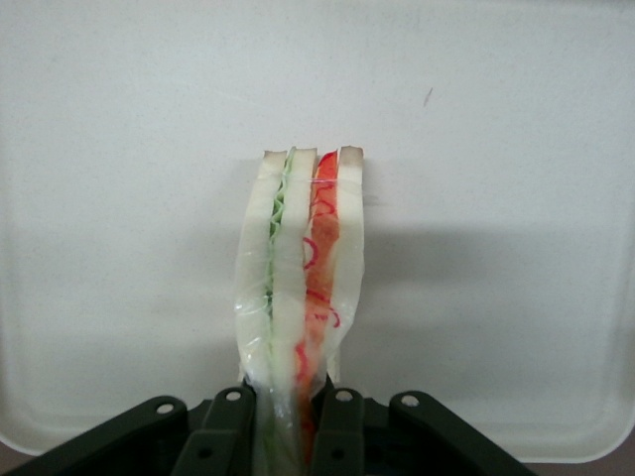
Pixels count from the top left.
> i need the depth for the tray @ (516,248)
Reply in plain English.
Looking through the camera, the tray @ (516,248) is about 216 mm away.
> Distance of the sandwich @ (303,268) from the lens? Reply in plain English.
The sandwich @ (303,268) appears at a camera distance of 128 mm.
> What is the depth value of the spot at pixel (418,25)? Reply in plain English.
Measured from the camera, the spot at pixel (418,25) is 195 mm away.
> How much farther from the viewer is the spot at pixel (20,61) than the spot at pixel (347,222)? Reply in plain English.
The difference in camera distance, the spot at pixel (20,61) minus the spot at pixel (347,222), is 56 mm.
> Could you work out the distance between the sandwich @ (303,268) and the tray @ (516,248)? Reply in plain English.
Straight-line distance, the sandwich @ (303,268) to the tray @ (516,248): 146 mm.
